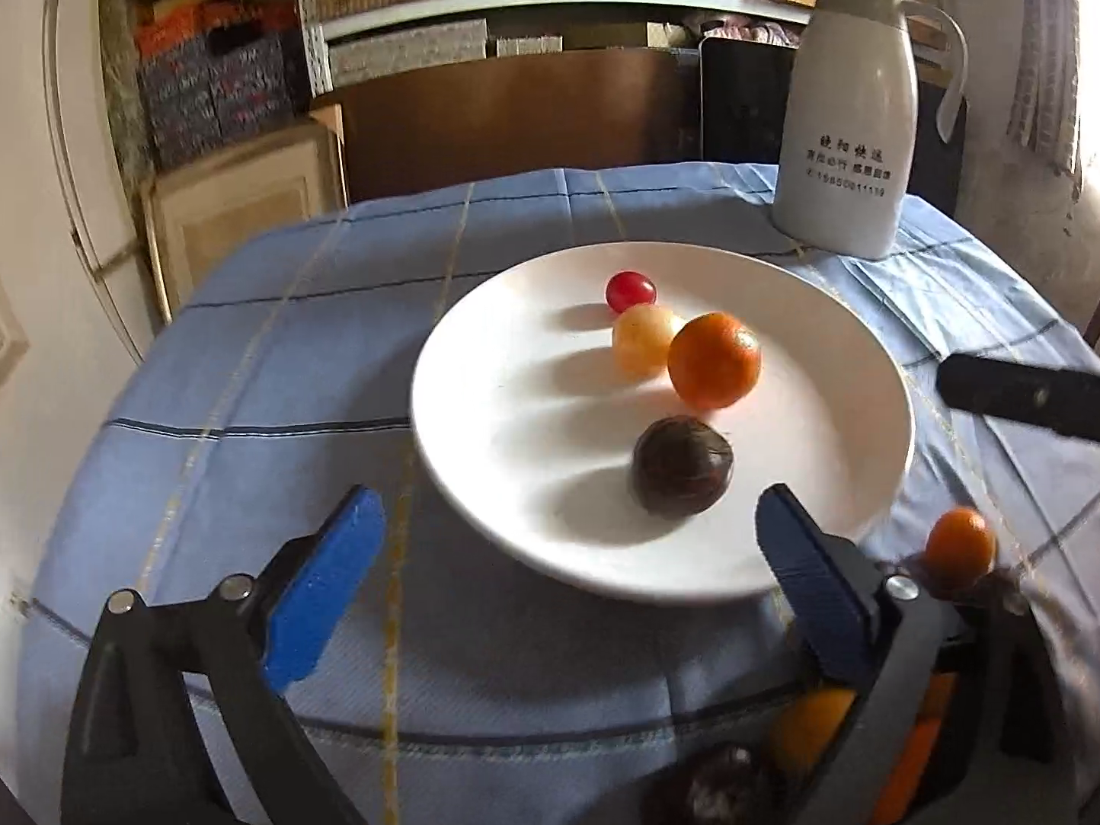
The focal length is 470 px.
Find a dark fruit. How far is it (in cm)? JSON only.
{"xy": [682, 459], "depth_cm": 17.9}
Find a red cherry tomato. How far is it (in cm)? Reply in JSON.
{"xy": [628, 287], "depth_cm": 29.2}
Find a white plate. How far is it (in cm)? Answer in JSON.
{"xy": [526, 418], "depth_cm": 24.0}
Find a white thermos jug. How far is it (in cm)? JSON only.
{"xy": [852, 102], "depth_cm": 31.2}
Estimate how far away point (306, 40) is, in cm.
79.8
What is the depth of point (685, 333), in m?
0.230
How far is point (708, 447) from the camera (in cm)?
18.2
